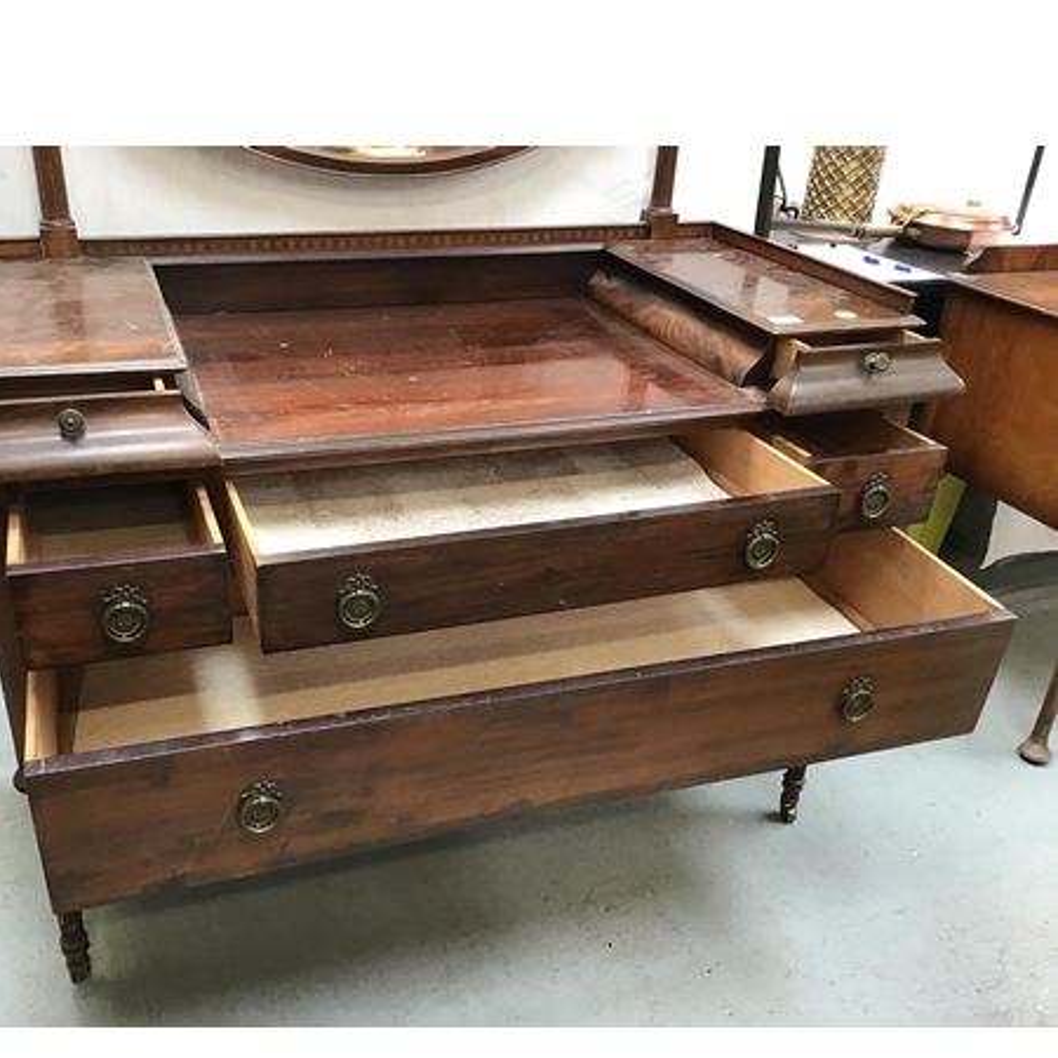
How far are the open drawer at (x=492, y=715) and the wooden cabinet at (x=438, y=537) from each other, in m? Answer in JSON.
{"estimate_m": 0.214}

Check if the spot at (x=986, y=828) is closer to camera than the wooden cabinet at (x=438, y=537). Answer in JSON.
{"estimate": false}

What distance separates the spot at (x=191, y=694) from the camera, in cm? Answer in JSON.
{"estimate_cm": 204.2}

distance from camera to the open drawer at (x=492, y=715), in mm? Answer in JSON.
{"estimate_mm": 1856}

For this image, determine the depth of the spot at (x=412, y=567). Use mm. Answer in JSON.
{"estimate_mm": 1836}

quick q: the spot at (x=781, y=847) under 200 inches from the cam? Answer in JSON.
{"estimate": true}

